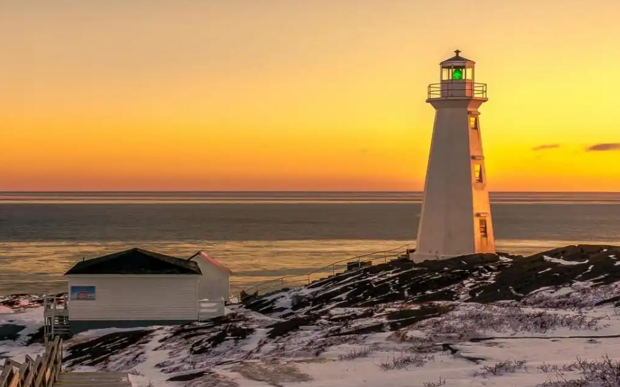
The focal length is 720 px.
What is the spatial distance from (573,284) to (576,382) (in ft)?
62.3

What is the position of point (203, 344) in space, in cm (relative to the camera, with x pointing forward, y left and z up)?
(2414, 365, -516)

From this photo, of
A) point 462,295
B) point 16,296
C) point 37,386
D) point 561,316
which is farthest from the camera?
point 16,296

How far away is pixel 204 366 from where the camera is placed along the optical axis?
19474 mm

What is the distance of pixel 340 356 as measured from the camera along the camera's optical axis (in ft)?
54.7

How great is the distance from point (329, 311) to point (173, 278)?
11.2 m

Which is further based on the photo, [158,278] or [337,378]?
[158,278]

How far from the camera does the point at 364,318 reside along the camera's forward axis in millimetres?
25374

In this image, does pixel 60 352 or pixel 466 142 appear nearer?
pixel 60 352

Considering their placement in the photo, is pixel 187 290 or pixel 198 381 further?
pixel 187 290

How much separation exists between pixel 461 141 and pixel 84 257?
48.3 metres

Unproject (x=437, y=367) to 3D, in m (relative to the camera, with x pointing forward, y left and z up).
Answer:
(13.95, -2.41, -3.32)

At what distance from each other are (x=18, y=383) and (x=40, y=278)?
62065 mm

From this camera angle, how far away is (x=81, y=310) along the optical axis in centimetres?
3539

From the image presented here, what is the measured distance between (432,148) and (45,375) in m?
32.9

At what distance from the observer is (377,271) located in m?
40.2

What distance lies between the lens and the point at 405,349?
54.6 feet

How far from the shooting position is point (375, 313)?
1033 inches

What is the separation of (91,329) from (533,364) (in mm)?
26466

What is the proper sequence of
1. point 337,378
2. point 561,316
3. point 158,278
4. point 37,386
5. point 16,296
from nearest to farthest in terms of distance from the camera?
point 37,386 < point 337,378 < point 561,316 < point 158,278 < point 16,296

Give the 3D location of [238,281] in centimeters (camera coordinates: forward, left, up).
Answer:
(6433, 646, -794)

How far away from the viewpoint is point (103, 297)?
3589cm

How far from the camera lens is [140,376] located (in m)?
18.5
